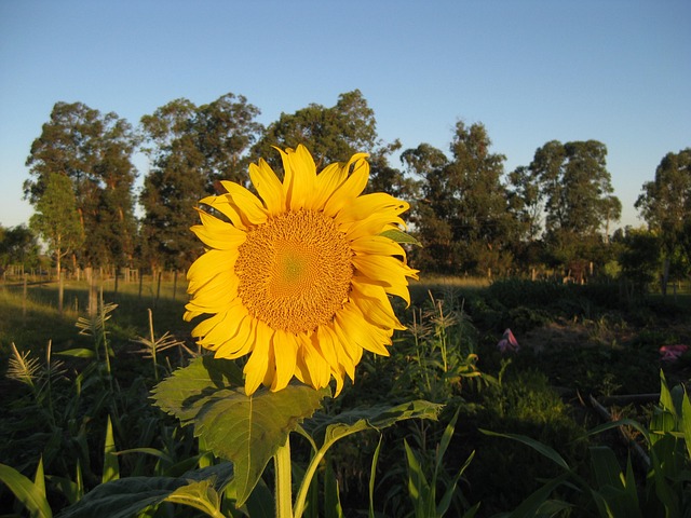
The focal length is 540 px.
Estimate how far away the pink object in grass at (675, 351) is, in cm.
605.9
